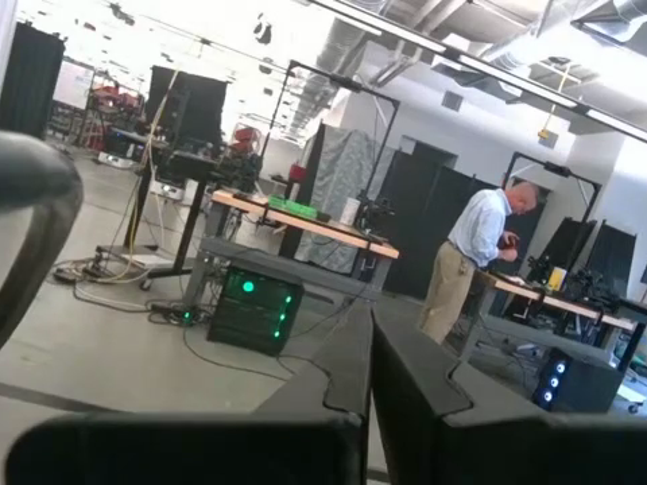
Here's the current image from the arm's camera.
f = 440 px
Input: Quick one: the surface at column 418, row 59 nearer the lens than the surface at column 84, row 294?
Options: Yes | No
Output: No
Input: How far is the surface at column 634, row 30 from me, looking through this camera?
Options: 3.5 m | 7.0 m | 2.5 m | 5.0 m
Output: 2.5 m
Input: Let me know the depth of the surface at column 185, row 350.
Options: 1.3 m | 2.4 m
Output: 2.4 m
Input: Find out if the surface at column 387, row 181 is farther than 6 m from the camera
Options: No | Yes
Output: No
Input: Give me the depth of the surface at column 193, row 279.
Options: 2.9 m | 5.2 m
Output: 2.9 m
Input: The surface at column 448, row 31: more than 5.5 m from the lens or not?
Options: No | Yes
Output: No
